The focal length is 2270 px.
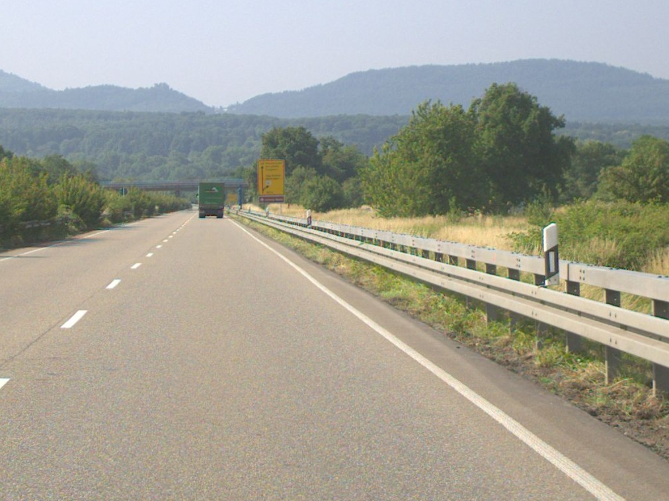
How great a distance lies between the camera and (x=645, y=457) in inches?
531

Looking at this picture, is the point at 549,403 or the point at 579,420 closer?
the point at 579,420

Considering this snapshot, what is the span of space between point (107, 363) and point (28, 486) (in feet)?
28.5

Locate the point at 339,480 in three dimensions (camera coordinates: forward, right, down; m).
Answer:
(12.35, 0.02, 1.24)

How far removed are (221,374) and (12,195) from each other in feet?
185

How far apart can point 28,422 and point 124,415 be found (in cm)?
92

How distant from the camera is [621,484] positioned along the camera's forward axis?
40.0ft

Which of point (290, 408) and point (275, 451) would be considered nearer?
point (275, 451)

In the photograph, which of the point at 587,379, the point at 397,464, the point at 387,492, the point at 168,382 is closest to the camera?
the point at 387,492

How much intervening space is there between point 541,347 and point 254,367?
4.14 meters

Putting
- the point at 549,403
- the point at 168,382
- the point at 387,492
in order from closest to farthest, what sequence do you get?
1. the point at 387,492
2. the point at 549,403
3. the point at 168,382

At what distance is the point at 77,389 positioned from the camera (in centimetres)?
1798

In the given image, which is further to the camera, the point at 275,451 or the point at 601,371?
the point at 601,371

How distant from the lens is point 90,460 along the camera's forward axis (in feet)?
43.2

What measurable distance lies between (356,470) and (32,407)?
4.26m

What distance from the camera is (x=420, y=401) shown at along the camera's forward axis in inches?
674

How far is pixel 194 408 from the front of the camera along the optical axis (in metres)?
16.4

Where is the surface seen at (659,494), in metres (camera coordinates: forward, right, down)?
(11.81, 1.68, 1.25)

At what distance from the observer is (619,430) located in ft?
49.3

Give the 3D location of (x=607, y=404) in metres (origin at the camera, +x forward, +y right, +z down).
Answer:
(16.87, 2.02, 1.13)

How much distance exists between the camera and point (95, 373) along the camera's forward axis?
766 inches

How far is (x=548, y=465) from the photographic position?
13057mm

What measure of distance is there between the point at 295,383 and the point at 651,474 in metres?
6.53
